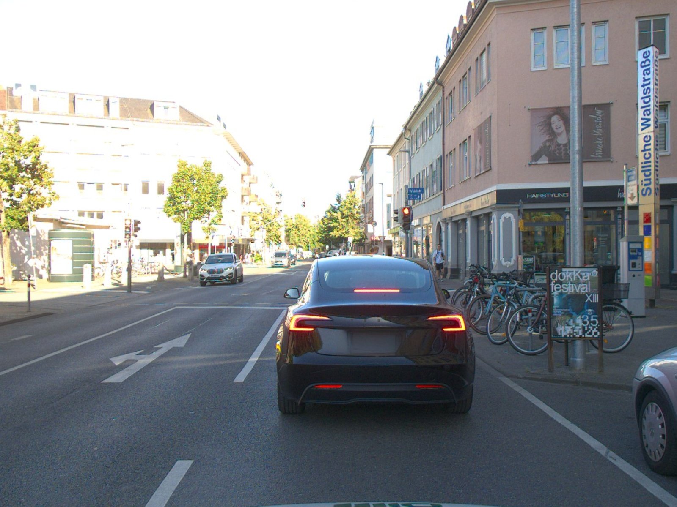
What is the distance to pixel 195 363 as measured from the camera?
9.47 meters

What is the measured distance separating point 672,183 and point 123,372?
2260 centimetres

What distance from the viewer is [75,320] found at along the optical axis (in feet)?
54.7

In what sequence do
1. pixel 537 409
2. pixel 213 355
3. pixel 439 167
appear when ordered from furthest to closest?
1. pixel 439 167
2. pixel 213 355
3. pixel 537 409

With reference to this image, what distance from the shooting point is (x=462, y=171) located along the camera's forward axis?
1357 inches

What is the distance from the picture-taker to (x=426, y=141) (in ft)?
153

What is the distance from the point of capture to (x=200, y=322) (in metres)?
15.1

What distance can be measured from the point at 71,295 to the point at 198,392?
2094 centimetres

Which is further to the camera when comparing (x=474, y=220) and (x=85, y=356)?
(x=474, y=220)

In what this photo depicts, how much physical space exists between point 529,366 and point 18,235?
38.1 metres

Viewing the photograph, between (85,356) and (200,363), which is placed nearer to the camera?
(200,363)

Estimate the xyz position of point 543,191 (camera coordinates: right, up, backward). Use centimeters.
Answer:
(805, 232, -2661)

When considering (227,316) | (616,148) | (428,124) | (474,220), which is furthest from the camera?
(428,124)

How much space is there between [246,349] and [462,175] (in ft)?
84.9

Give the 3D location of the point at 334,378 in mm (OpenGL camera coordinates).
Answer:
(-31, -999, -5744)

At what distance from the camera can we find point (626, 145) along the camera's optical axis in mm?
25678

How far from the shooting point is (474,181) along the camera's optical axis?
104 feet

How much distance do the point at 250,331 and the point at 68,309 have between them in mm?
9639

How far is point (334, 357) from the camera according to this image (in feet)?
18.8

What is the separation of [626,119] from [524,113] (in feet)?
12.5

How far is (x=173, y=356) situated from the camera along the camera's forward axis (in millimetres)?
10048

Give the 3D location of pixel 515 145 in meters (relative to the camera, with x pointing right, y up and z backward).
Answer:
(7.06, 4.11, -27.08)

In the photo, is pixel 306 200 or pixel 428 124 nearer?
pixel 428 124
